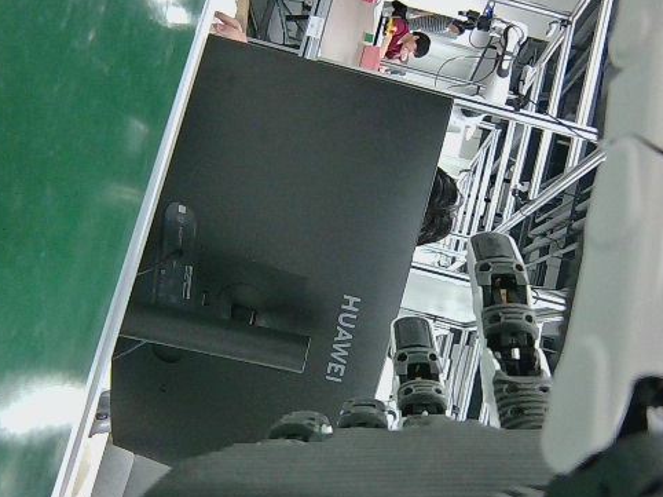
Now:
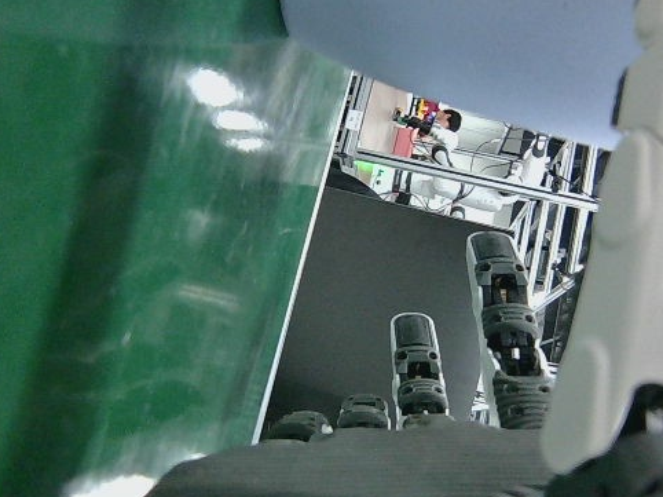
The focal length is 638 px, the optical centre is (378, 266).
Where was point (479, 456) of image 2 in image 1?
on the gripper
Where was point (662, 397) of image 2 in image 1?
on the gripper
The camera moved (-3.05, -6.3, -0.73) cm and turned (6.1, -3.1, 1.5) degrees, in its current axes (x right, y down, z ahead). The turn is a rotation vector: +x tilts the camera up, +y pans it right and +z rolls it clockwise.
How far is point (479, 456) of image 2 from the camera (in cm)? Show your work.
In image 1: it moves with the camera, so can't triangulate
Depth: about 9.3 cm
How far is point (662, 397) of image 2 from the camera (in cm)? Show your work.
In image 1: it moves with the camera, so can't triangulate
Depth: about 7.1 cm
